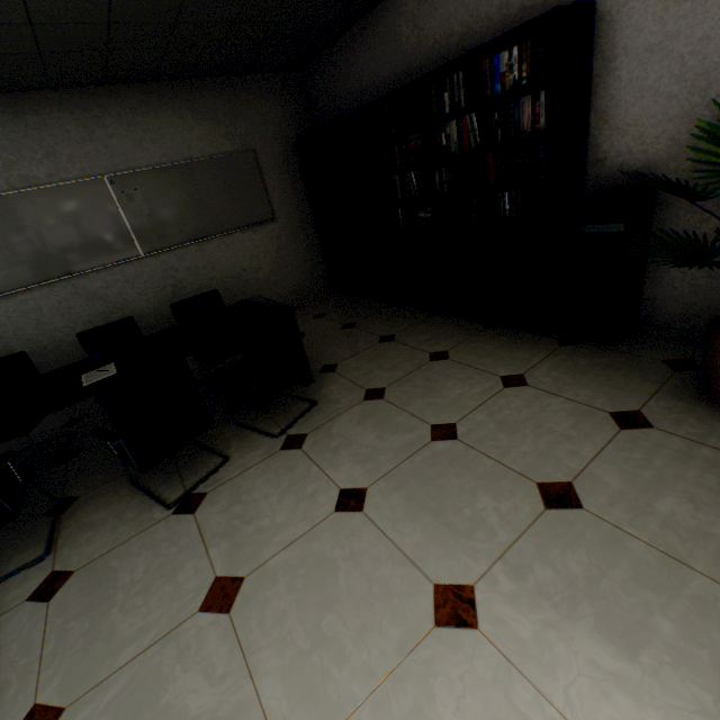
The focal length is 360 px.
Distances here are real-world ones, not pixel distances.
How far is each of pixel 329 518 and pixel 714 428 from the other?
2.11m

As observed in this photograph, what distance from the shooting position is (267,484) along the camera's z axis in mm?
2275

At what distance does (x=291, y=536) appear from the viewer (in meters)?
1.89

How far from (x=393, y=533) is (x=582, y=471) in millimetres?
1021

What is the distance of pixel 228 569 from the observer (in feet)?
5.89

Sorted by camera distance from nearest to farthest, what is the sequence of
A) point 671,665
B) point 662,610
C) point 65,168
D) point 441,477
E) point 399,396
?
point 671,665, point 662,610, point 441,477, point 399,396, point 65,168

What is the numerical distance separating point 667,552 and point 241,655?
175 centimetres

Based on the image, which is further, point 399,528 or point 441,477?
point 441,477

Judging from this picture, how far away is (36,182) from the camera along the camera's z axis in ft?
12.3

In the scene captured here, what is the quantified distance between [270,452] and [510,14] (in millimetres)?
3704

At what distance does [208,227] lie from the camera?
4742 mm

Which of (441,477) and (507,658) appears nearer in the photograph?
(507,658)

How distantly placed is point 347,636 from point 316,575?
305mm

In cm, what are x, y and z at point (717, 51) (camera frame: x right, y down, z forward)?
(198, -172, 200)

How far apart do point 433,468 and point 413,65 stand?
379 centimetres

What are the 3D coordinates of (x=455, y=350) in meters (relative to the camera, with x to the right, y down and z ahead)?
(0.87, -0.09, 3.29)

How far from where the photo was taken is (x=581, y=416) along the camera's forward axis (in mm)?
2199

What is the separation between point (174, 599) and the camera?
172 centimetres

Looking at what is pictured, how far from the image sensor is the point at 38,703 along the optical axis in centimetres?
145

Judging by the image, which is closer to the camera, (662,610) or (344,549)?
(662,610)

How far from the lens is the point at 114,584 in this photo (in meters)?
1.87

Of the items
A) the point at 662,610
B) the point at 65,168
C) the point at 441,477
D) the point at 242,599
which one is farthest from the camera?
the point at 65,168

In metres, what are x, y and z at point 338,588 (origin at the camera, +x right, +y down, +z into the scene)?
(-0.10, 1.01, 1.59)
